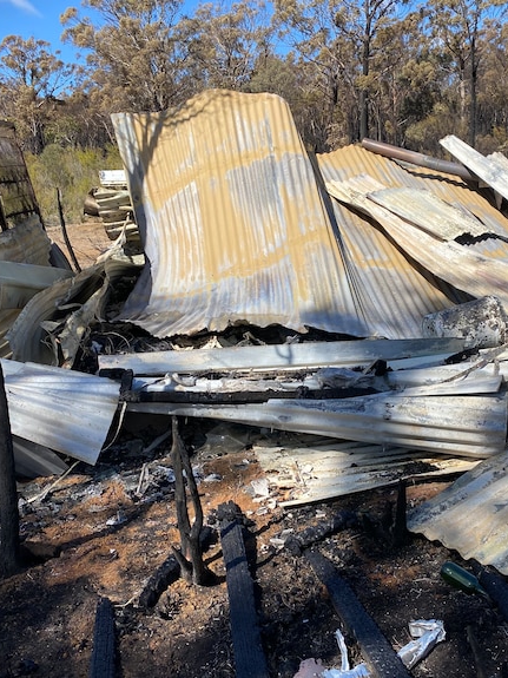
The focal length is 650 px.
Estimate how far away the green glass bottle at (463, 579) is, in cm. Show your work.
Edges: (440, 567), (487, 594)
Real span ≈ 21.1 cm
Span in pixels = √((487 − 440)² + (594 − 567)²) = 54 px
Depth = focal length × real span ÷ span in pixels = 650 × 21.1 ÷ 54 = 254.0 cm
